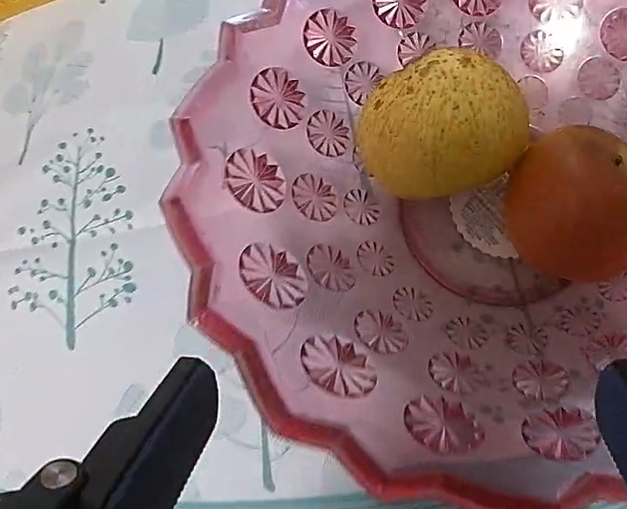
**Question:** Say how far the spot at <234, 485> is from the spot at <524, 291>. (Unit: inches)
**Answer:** 6 inches

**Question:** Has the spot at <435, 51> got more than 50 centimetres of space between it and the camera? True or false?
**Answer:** false

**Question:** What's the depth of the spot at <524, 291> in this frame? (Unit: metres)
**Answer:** 0.23 metres

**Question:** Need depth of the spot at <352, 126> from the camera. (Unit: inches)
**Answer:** 10 inches

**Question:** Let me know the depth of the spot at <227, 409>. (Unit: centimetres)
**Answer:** 23 centimetres

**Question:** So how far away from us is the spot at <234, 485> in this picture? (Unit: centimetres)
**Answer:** 22 centimetres

